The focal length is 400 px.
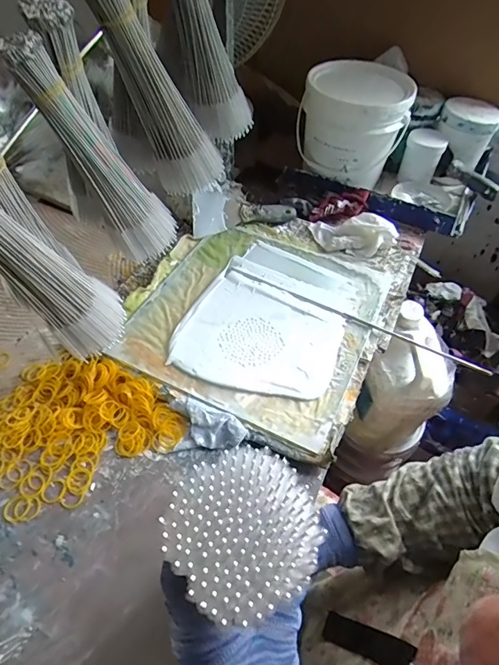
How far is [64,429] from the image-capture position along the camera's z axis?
0.520 meters

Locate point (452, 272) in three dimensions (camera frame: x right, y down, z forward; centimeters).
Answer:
(60.3, -17.8, 119.1)

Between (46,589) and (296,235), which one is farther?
(296,235)

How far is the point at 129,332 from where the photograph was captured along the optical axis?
1.993ft

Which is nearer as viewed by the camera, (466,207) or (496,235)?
(466,207)

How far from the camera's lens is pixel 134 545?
1.467 ft

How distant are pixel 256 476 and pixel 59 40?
1.383 feet

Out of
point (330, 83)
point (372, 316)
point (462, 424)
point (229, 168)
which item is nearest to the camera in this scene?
point (372, 316)

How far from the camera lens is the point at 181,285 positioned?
673mm

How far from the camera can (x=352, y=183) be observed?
79.8 cm

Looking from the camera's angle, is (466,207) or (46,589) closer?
(46,589)

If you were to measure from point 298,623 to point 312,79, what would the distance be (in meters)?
0.827

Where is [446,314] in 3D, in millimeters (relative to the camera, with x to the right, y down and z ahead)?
(494, -46, 1006)

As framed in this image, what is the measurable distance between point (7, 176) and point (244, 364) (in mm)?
347

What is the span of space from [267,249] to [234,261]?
2.81 inches

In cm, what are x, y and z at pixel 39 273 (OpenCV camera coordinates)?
(-21.4, -6.0, 40.9)

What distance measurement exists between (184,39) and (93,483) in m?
0.589

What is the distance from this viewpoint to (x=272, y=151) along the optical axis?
2.949 ft

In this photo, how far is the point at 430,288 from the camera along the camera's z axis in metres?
1.023

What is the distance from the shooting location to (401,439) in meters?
0.830

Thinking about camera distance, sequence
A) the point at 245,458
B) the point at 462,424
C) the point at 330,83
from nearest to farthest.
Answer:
1. the point at 245,458
2. the point at 330,83
3. the point at 462,424

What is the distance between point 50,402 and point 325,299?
434 millimetres

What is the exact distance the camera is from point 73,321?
45.1 cm
